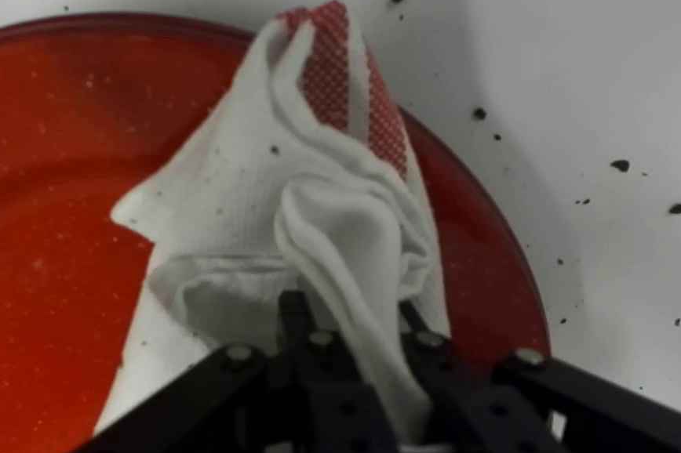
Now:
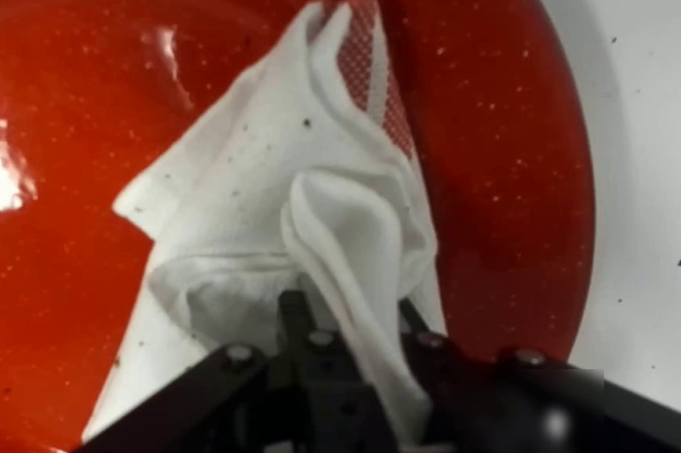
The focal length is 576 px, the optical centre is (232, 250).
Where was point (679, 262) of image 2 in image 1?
hidden
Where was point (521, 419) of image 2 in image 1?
on the gripper
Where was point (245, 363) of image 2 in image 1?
on the gripper
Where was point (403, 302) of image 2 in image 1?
on the gripper
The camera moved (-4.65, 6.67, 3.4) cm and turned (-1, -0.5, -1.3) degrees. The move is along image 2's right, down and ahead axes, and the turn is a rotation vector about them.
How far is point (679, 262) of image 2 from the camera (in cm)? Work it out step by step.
Same point in image 1: hidden, so can't triangulate
Depth: about 17.1 cm
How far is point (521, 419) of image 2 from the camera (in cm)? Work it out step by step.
Same point in image 1: it moves with the camera, so can't triangulate
Depth: about 9.7 cm
